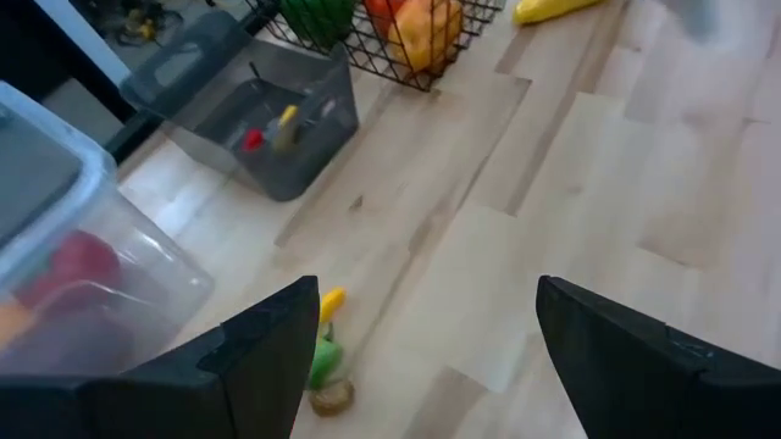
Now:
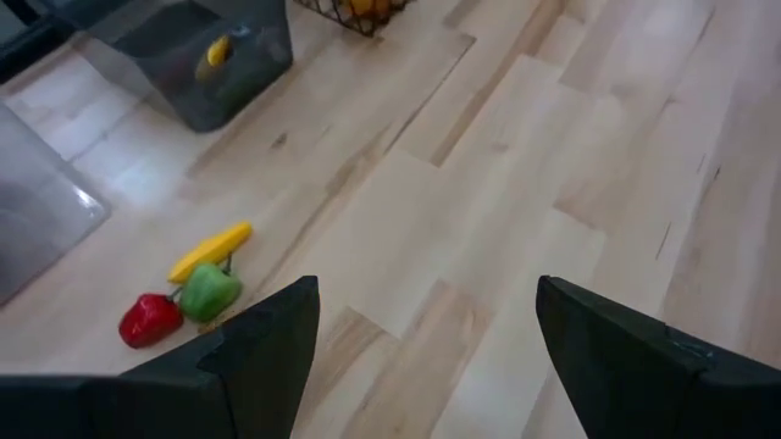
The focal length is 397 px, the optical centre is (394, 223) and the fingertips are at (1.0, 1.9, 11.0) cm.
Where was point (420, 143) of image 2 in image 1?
[492, 193]
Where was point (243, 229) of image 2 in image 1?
[338, 295]
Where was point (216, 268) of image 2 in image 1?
[321, 337]
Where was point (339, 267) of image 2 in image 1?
[433, 326]
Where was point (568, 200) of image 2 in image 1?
[652, 238]
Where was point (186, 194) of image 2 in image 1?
[278, 263]
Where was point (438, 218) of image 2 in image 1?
[522, 269]
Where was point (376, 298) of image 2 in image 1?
[473, 354]
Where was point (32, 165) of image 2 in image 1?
[143, 246]
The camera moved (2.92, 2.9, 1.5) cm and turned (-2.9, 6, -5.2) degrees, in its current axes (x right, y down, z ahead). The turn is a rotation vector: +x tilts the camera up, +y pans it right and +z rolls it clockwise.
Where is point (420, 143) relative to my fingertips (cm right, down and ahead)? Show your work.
In image 1: (492, 193)
Lens distortion: small
Corrected for the turn = (492, 193) rotated by (2.9, -6, 5.2) degrees = (452, 181)
Parallax in y = 181 − 143 = 38 px
Pixels from centre = 181 − 223 = -42 px
Depth = (focal length × move down − pixels from centre × move ahead) / parallax = (397 × 2.9 − (-42) × 1.5) / 38 = (1151.3 − (-63)) / 38 = 1214.3 / 38 = 32.0 cm
Right of the camera = (x − centre x) × depth / focal length = (420 − 394) × 32.0 / 397 = 2.1 cm
Down from the camera = (y − centre y) × depth / focal length = (143 − 223) × 32.0 / 397 = -6.4 cm
From the fingertips = (right, down, depth) − fingertips = (2.1, -6.4, 32.0) − (1.0, 1.9, 11.0) = (1.1, -8.3, 21.0) cm
Between the fingers? no
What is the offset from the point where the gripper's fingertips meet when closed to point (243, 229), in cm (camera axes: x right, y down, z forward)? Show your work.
In image 1: (338, 295)
Lens distortion: small
Corrected for the turn = (338, 295) rotated by (2.9, -6, 5.2) degrees = (290, 268)
Parallax in x = 290 − 243 = 47 px
Pixels from centre = 290 − 394 = -104 px
Depth = (focal length × move right − pixels from centre × move ahead) / parallax = (397 × 2.92 − (-104) × 1.5) / 47 = (1159.24 − (-156)) / 47 = 1315.24 / 47 = 28.0 cm
Right of the camera = (x − centre x) × depth / focal length = (243 − 394) × 28.0 / 397 = -10.6 cm
Down from the camera = (y − centre y) × depth / focal length = (229 − 223) × 28.0 / 397 = 0.4 cm
From the fingertips = (right, down, depth) − fingertips = (-10.6, 0.4, 28.0) − (1.0, 1.9, 11.0) = (-11.6, -1.5, 17.0) cm
Between the fingers? no
